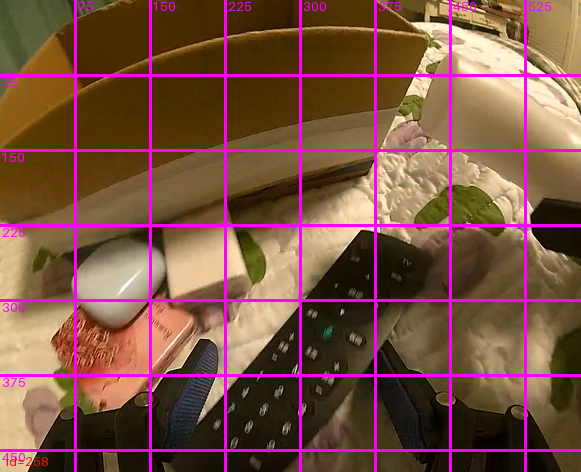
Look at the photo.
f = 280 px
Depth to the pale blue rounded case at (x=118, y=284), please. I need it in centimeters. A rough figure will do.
11 cm.
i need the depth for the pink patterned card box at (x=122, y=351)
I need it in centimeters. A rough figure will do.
10 cm.
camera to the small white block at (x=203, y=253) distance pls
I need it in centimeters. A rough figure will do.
13 cm.
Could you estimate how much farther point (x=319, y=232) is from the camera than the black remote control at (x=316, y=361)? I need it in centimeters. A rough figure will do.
5 cm.
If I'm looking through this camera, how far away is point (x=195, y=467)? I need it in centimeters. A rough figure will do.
7 cm.
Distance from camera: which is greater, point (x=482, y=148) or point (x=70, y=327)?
Point (x=70, y=327).
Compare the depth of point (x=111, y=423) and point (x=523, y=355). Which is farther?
Point (x=523, y=355).
